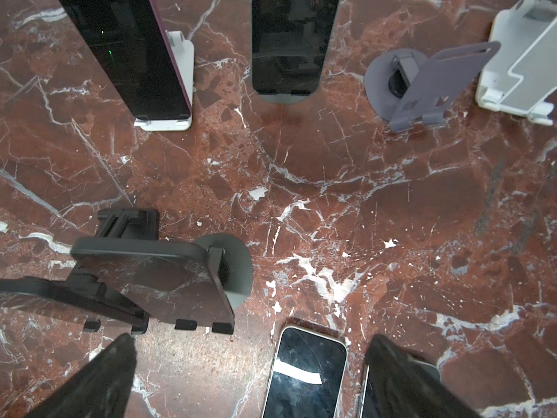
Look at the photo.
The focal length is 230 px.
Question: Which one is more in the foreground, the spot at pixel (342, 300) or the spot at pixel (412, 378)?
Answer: The spot at pixel (412, 378).

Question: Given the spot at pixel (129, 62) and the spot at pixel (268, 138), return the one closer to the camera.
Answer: The spot at pixel (129, 62).

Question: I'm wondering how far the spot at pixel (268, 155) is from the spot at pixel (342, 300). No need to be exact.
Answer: Around 0.18 metres.

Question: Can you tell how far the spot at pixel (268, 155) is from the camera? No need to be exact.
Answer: Around 0.28 metres.

